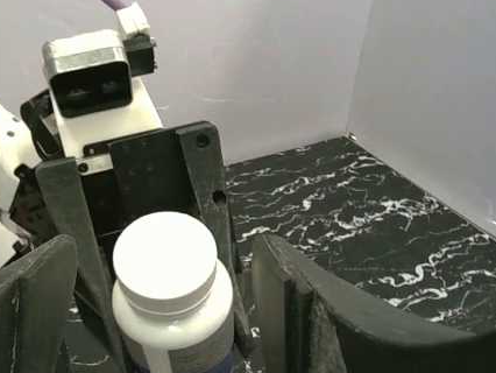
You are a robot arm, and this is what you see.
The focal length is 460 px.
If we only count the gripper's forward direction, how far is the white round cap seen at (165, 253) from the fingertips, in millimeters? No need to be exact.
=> about 10mm
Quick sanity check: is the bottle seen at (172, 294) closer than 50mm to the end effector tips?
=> yes
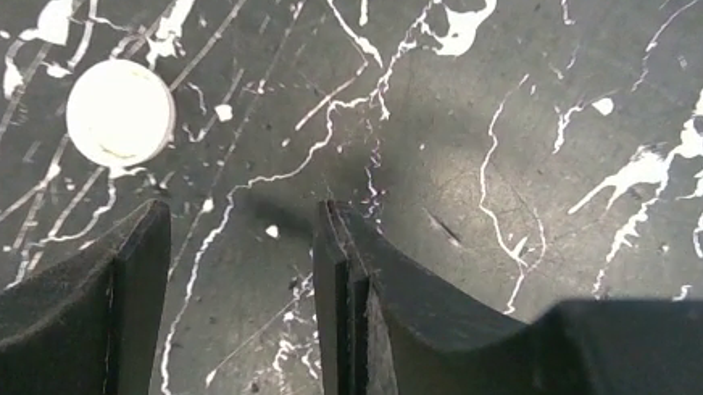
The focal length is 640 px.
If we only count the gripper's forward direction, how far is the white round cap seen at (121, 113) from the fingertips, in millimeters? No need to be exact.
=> about 85mm
